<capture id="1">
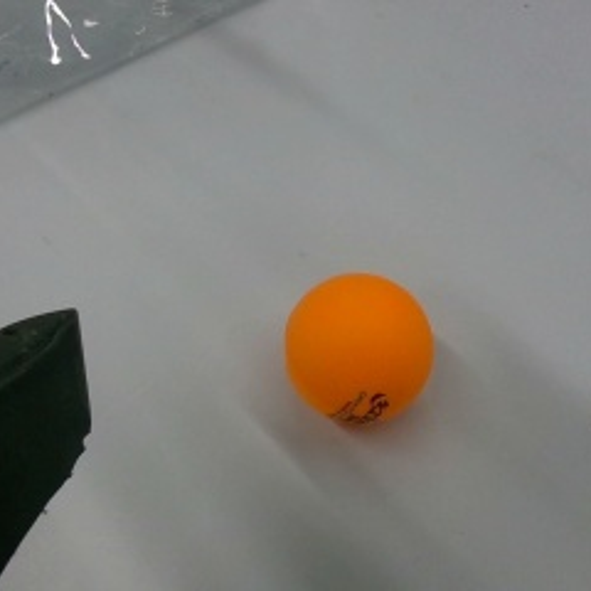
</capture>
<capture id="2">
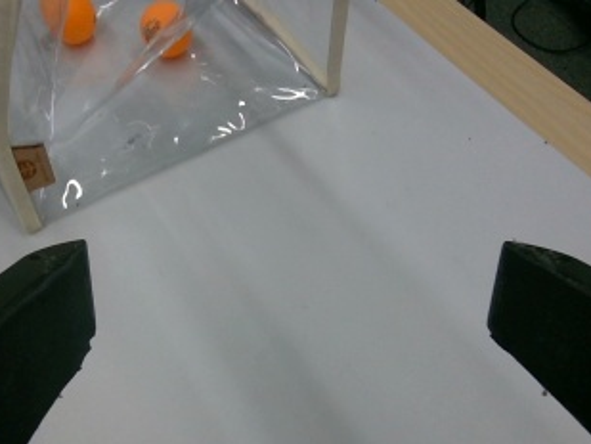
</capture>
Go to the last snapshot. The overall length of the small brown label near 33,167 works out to 2.6 cm.
